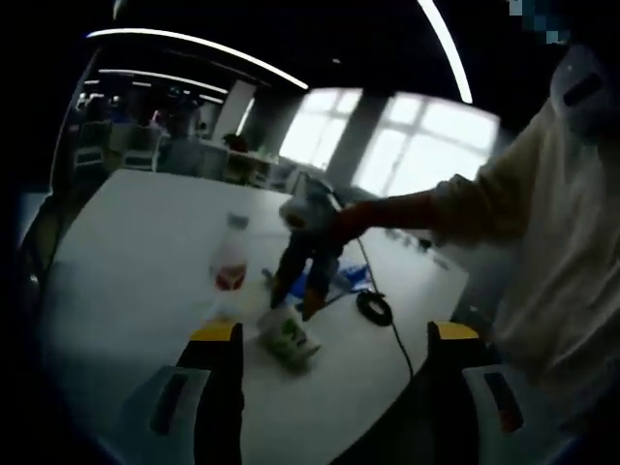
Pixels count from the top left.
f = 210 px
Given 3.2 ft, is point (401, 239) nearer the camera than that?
no
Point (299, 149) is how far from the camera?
13.0 ft
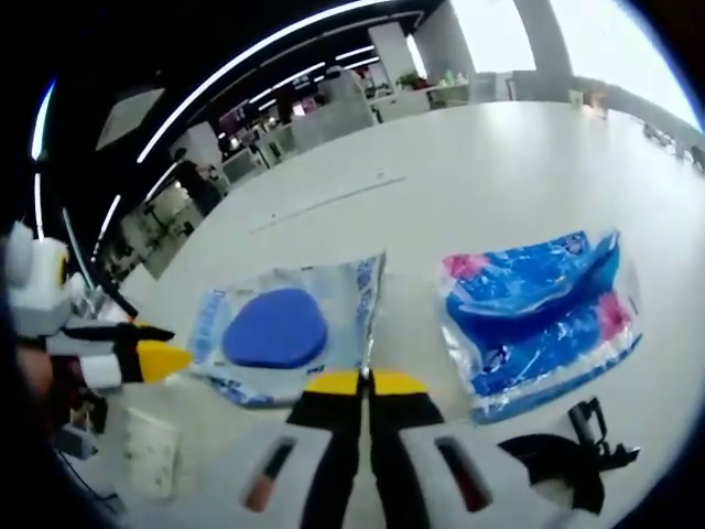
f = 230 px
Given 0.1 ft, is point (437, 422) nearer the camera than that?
no
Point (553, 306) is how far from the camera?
0.3 ft
